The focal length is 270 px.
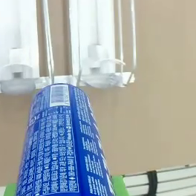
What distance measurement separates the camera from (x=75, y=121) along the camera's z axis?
157mm

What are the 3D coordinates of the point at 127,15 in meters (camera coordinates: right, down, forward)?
(0.049, -0.131, 0.414)

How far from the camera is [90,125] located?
0.532 ft

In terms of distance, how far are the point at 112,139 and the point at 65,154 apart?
32.1 centimetres

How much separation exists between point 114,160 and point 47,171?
0.347 meters

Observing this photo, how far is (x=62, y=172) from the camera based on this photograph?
0.116 meters

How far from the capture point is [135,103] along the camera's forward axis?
17.47 inches

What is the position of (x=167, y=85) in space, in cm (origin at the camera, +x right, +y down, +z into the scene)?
(12.0, -2.3, 45.5)

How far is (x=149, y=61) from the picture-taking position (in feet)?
1.436

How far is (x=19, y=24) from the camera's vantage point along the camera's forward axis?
36.3 cm

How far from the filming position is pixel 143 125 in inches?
17.90

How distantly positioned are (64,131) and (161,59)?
33.3 centimetres

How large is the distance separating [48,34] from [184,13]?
0.238 m

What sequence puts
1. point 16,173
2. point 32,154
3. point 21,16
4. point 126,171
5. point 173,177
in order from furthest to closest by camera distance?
point 173,177
point 126,171
point 16,173
point 21,16
point 32,154

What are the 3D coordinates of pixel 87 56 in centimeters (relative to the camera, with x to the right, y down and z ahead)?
(-1.4, -6.3, 39.9)

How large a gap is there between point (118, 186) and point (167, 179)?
58.3cm

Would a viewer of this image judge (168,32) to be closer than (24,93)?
No

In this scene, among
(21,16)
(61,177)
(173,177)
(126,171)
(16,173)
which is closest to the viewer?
(61,177)

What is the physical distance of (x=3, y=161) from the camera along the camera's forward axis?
0.396 metres

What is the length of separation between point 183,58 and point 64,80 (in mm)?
213

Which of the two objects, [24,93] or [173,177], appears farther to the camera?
[173,177]

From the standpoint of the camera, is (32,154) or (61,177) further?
(32,154)

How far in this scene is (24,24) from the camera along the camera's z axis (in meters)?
0.365
